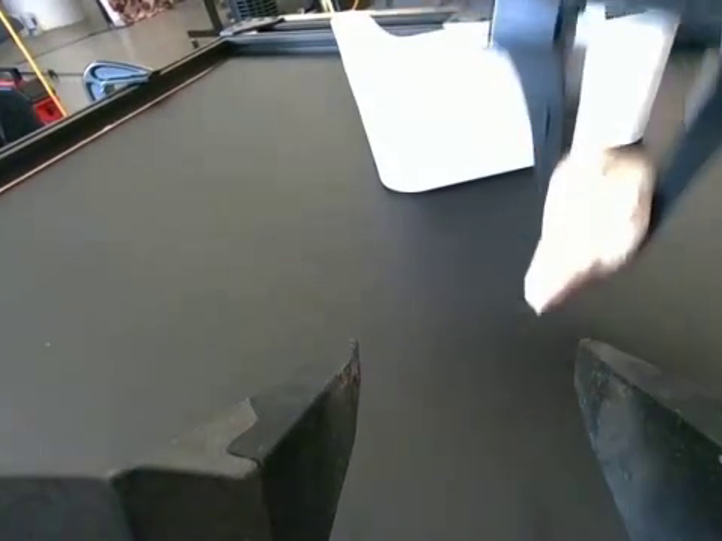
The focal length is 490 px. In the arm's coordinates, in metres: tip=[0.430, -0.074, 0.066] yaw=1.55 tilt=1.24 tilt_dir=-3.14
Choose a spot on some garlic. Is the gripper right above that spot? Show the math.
Garlic: pixel (590, 224)
Spot straight below the gripper: (475, 513)
Offset right in the picture ≈ 0.045 m
Offset up in the picture ≈ 0.063 m
Picture right, in the arm's axes = (cos(yaw), sin(yaw)) = (cos(1.55), sin(1.55)) = (0.021, 1.000)
Picture up, in the arm's axes = (-sin(yaw), cos(yaw)) = (-1.000, 0.021)
Move = offset right × picture right + offset up × picture up = 0.045 × (0.021, 1.000) + 0.063 × (-1.000, 0.021) = (-0.062, 0.046) m
Target = tip + move = (0.430, -0.074) + (-0.062, 0.046) = (0.368, -0.028) m
Distance to move = √((-0.062)² + 0.046²) = 0.077 m
Lined up (within 0.02 m)? 0.077 ≥ 0.02, so no
